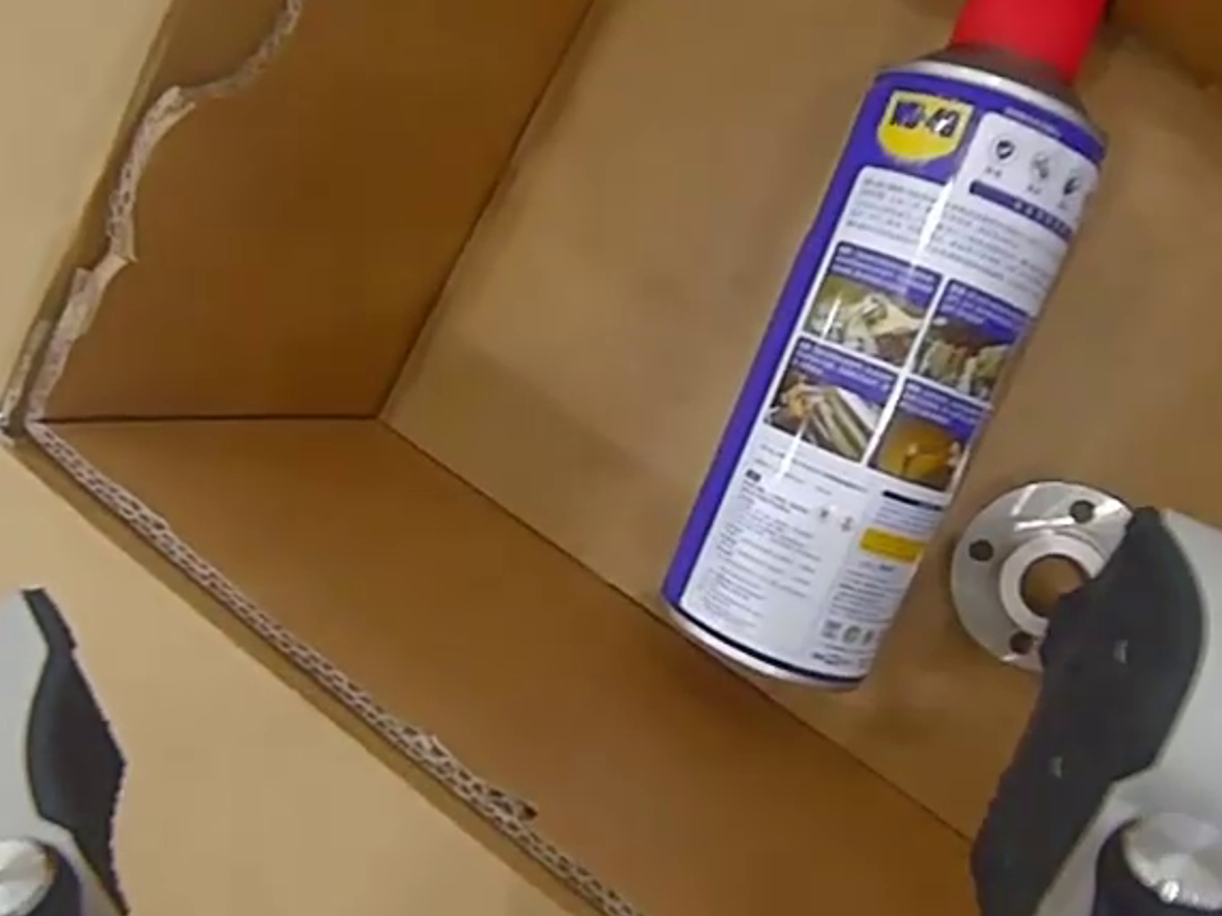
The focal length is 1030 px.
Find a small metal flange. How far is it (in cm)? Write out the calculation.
Location: (1013, 544)
Edge pixels: (969, 637), (1080, 485)
Size in the image = √((1080 − 969)² + (637 − 485)²) = 188 px
Physical size ≈ 5.5 cm
Distance = focal length × physical size / size in the image = 1030 × 5.5 / 188 = 30.1 cm
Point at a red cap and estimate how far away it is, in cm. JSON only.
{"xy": [1034, 7], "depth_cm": 24.4}
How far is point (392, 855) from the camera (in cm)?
20.7
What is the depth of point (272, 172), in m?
0.261
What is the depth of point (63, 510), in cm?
23.0
